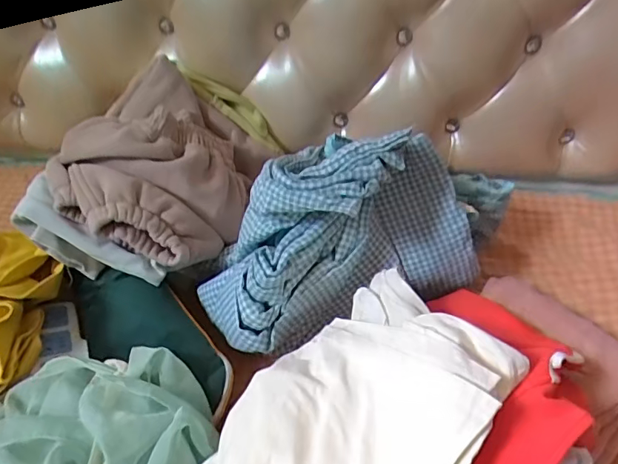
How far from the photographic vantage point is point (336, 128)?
0.800m

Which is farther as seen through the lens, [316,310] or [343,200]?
[316,310]

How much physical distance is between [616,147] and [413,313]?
561mm

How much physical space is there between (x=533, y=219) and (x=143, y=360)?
619 mm

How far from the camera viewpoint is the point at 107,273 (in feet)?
1.914

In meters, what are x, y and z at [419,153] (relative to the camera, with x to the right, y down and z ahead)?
(0.126, -0.089, 0.564)

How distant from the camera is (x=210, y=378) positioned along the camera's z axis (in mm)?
497

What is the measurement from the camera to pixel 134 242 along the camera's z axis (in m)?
0.549

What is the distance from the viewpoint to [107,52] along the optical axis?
716 mm

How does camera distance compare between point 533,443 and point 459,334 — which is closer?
point 533,443

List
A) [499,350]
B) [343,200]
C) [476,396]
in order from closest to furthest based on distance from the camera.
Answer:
[476,396]
[499,350]
[343,200]

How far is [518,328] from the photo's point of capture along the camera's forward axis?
0.532 m

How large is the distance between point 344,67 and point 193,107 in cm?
25.6

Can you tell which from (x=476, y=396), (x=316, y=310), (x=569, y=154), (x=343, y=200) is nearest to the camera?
(x=476, y=396)

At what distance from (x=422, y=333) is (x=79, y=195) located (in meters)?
0.388

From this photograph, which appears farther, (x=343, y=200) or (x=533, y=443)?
(x=343, y=200)

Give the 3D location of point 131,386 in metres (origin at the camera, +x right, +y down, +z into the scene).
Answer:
(-0.157, 0.137, 0.437)

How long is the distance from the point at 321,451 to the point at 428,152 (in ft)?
1.107

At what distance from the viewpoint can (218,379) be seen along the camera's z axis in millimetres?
500

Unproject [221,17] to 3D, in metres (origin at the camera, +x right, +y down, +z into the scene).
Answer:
(-0.121, -0.299, 0.688)

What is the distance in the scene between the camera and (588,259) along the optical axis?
728 millimetres

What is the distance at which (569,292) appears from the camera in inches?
26.52

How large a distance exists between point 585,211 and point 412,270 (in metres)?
0.381
